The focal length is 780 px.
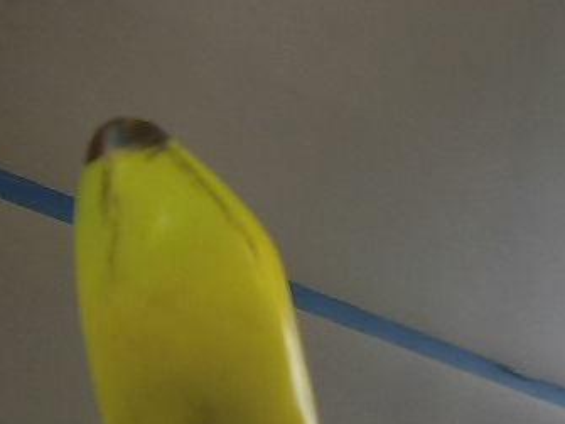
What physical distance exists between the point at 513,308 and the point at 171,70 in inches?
8.65

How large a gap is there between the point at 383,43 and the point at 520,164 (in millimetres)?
105

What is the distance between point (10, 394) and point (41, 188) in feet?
0.244

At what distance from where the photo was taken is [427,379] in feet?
1.250

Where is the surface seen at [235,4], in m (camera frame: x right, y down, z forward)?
(-0.020, -0.087, 0.327)

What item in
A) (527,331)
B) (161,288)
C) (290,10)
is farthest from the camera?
(527,331)

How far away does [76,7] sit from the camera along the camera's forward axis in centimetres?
28.7

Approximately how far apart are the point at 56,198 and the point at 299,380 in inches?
7.44

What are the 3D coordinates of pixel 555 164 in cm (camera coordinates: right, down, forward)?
(14.4, -2.5, 43.7)

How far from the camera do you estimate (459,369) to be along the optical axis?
393 mm

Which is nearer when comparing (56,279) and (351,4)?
(56,279)

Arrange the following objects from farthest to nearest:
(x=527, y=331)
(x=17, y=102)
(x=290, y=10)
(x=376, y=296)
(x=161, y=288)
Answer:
(x=527, y=331) > (x=376, y=296) > (x=290, y=10) > (x=17, y=102) > (x=161, y=288)

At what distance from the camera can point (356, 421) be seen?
1.170ft

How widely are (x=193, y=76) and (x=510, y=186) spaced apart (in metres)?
0.187

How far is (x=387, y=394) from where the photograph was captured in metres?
0.367

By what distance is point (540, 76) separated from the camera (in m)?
0.432

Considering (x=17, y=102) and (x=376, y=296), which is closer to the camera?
(x=17, y=102)

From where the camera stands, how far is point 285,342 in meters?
0.114

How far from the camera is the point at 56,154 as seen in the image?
281mm

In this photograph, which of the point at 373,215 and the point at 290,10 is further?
the point at 373,215

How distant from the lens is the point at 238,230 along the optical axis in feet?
0.369

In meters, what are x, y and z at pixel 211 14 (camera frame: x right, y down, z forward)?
(-0.029, -0.081, 0.320)

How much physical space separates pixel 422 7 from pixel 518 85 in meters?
0.073
